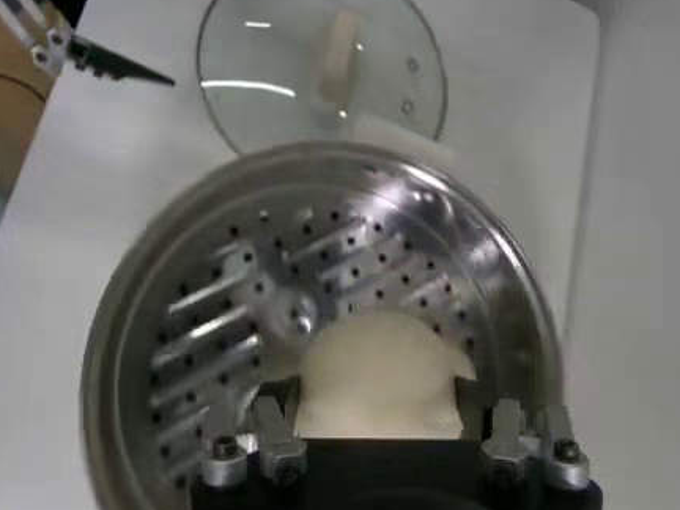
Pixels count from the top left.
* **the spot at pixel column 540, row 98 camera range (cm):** 63.9
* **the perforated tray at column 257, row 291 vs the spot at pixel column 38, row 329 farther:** spot at pixel column 38, row 329
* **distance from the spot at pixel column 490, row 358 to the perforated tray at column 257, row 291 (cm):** 17.5
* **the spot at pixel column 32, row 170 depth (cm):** 49.5
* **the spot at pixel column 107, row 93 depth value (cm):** 52.4
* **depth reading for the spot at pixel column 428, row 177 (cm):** 34.4
